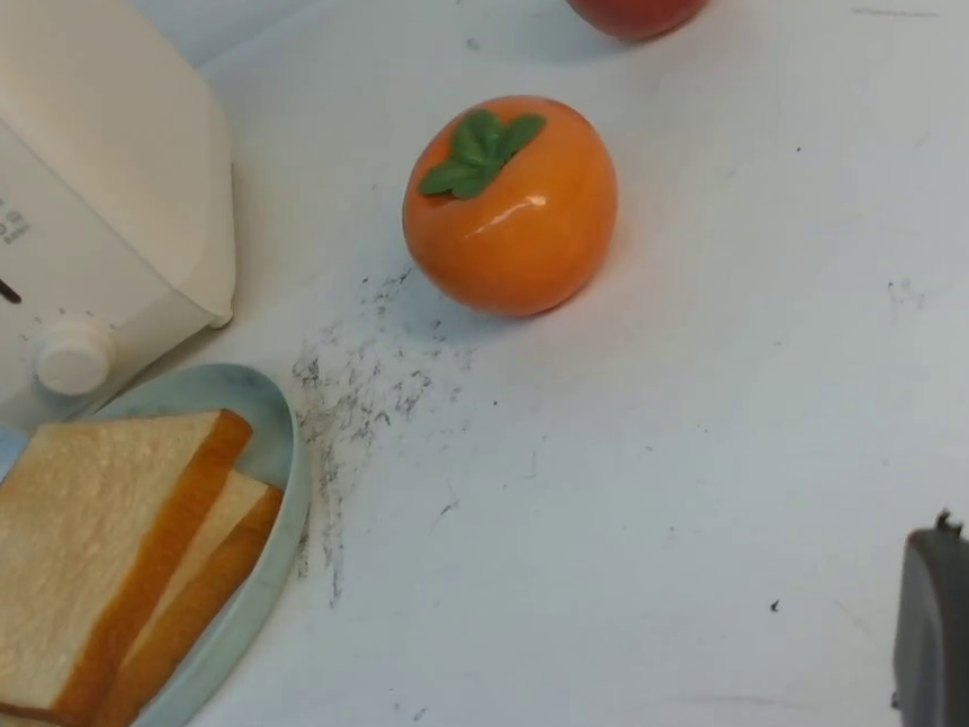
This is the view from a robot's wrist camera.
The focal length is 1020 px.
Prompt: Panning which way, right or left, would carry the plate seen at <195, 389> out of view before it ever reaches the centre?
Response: Right

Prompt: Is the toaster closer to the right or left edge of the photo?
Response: Left

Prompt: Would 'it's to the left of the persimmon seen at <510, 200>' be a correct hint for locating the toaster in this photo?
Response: Yes

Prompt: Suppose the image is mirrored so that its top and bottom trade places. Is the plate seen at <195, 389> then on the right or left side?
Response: Left

